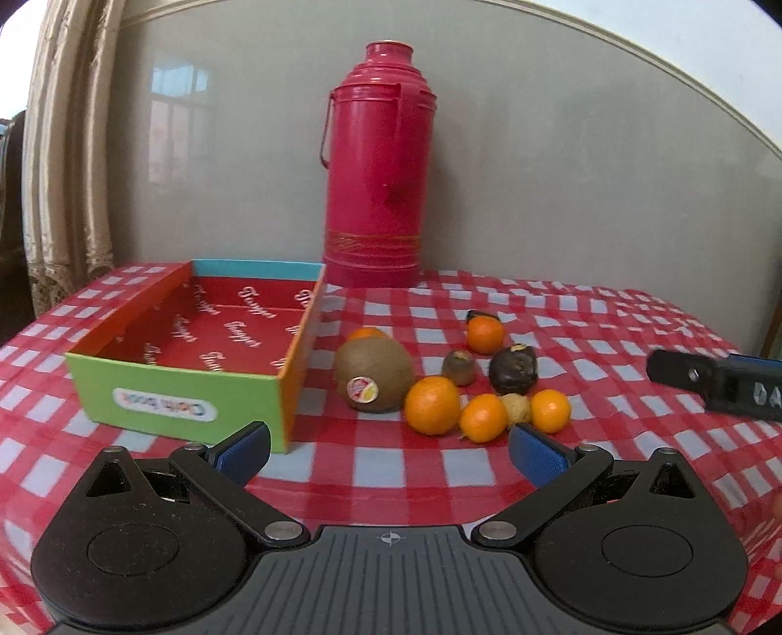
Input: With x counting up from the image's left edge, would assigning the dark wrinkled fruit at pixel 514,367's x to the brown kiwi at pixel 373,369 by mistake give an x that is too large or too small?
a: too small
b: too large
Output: b
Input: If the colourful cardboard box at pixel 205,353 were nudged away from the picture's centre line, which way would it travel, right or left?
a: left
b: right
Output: a
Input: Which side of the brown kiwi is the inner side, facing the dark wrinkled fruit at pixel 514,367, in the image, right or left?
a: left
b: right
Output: b
